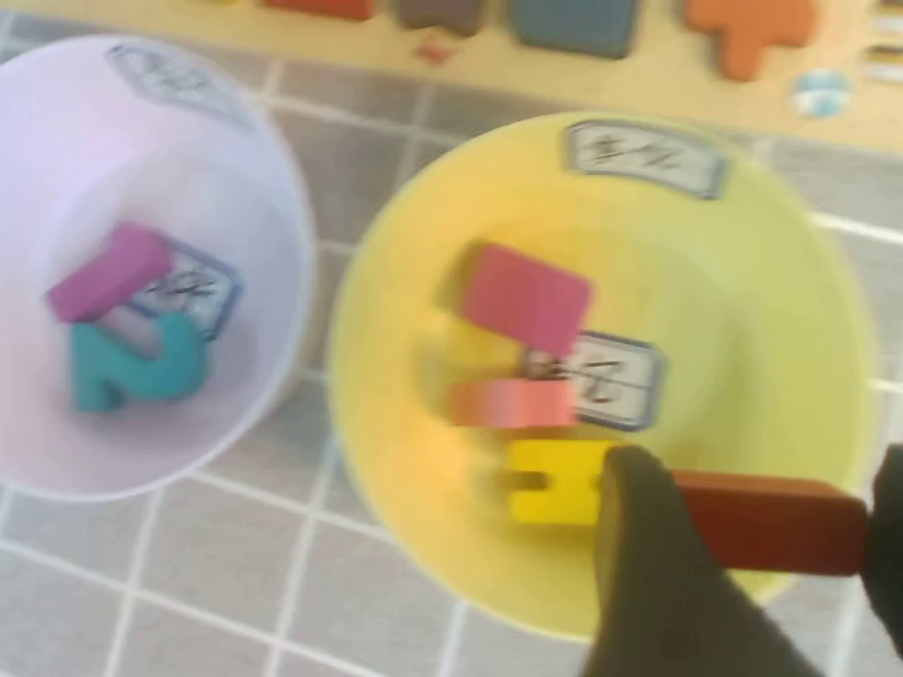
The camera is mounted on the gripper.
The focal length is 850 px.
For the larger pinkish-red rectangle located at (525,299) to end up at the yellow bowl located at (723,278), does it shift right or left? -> Right.
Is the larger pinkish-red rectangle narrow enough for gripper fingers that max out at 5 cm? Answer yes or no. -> Yes.
